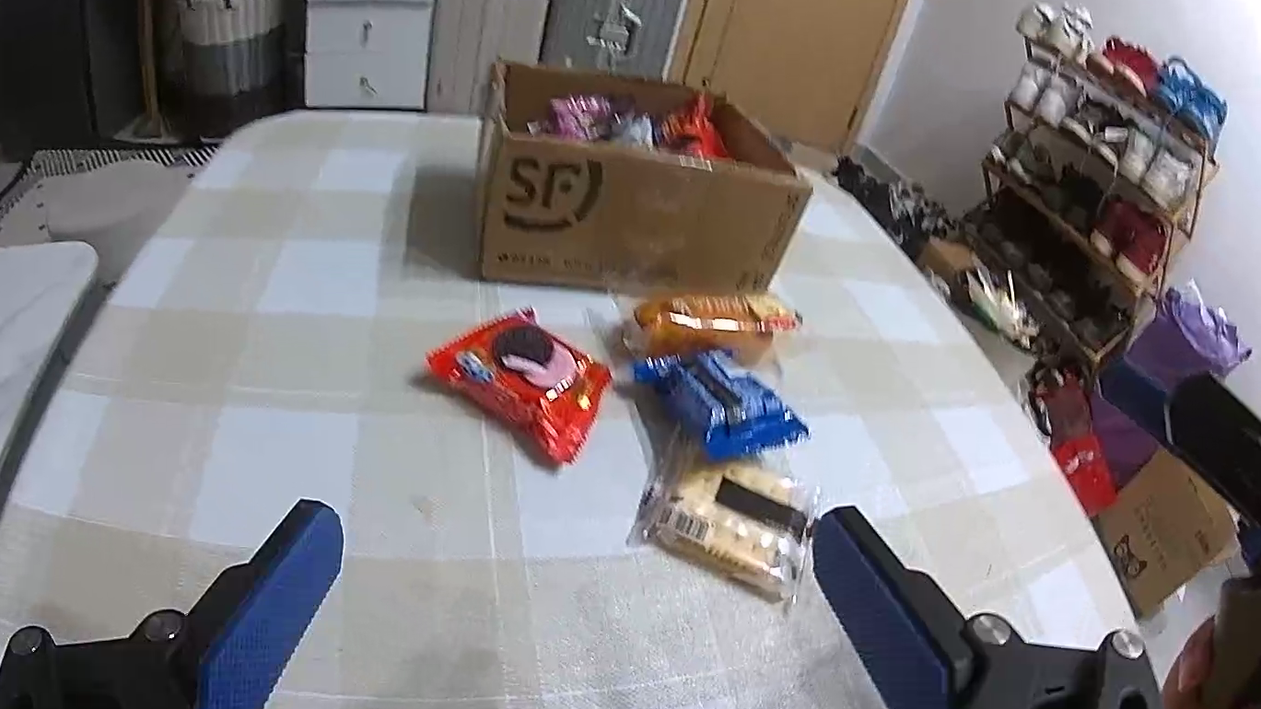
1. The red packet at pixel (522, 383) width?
52 mm.
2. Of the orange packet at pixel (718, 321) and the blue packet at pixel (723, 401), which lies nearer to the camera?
The blue packet.
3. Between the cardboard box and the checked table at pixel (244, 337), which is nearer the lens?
The checked table.
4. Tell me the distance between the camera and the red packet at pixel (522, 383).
272 mm.
